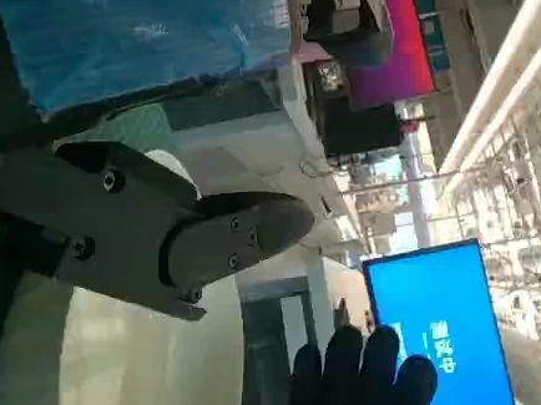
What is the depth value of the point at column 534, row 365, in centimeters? 459.5 cm, roughly.
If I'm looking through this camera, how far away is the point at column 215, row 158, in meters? About 2.044 m.
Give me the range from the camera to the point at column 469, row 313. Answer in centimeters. Around 133.1 cm.
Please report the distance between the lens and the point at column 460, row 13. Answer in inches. Around 184.7 in.
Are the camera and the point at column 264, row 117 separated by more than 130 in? no
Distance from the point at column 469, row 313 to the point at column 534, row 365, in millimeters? They're about 4028 mm apart.
